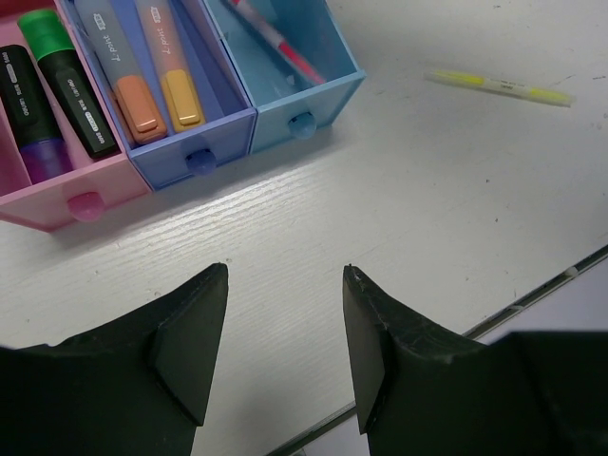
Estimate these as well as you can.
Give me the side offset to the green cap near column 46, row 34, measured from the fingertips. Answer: 6.5 in to the left.
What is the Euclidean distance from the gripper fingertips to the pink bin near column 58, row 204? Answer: 5.8 in.
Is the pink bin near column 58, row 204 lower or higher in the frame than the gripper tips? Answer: Higher.
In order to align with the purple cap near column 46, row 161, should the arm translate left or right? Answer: Left.
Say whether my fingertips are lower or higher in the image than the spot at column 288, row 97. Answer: Lower.
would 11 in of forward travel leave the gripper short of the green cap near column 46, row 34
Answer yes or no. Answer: No.
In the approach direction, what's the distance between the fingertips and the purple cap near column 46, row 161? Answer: 4.1 in.
